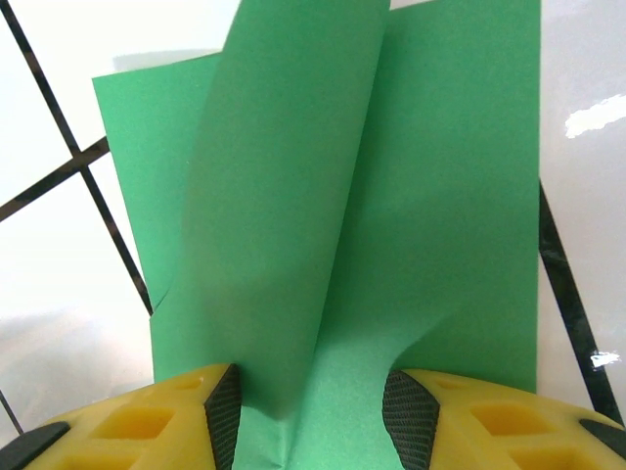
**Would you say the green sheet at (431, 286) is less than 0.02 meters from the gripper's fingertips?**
No.

